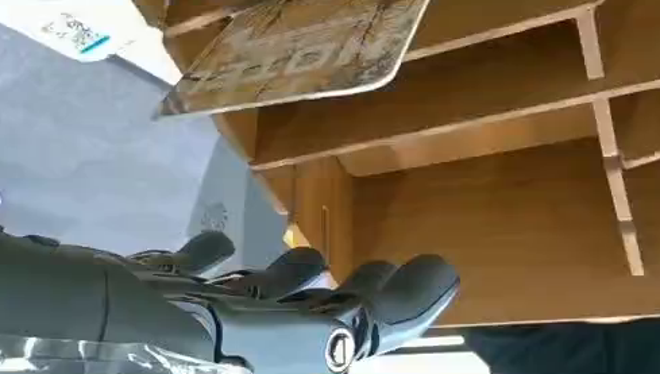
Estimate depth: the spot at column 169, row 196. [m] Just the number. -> 2.873
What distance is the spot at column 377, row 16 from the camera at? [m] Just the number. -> 0.105
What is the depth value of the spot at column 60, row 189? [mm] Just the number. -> 2764
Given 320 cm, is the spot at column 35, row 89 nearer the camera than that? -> Yes
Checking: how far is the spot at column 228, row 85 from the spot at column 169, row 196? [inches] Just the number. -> 113.1
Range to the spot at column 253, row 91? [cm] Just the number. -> 10.4
